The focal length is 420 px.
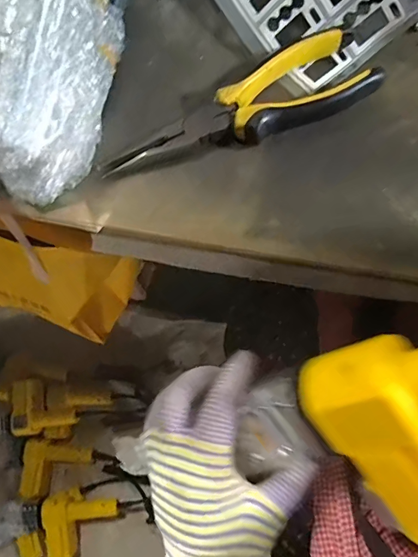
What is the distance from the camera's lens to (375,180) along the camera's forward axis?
27.3 centimetres

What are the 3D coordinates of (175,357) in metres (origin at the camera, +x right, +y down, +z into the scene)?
(-0.080, 0.190, 1.005)

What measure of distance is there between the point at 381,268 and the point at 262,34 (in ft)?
0.602

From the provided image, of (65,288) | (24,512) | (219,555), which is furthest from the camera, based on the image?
(24,512)

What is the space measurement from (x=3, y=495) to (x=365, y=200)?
1018 mm

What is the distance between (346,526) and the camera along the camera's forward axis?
1.056 feet

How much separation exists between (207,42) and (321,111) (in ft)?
0.342

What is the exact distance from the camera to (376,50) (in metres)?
0.299

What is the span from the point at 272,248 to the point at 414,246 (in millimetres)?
88

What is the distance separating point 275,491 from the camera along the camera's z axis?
272 mm

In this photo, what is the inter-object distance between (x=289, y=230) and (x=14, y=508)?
2.970 feet

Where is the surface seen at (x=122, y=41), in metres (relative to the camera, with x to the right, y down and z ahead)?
(-0.061, -0.168, 0.298)

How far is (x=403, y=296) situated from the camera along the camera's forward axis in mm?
260

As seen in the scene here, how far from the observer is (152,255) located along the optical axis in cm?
27.7

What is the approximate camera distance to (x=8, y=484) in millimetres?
940

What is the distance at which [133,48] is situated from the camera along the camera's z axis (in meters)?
0.315

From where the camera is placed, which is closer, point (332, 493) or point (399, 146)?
point (399, 146)

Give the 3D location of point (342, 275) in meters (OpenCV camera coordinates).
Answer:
(0.083, -0.002, 0.261)

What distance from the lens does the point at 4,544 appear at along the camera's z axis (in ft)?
2.846

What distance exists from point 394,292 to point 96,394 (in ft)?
2.769

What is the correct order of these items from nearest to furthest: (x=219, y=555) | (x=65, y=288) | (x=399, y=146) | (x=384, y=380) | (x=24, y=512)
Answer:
(x=384, y=380)
(x=219, y=555)
(x=399, y=146)
(x=65, y=288)
(x=24, y=512)

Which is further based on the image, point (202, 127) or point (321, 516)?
point (321, 516)
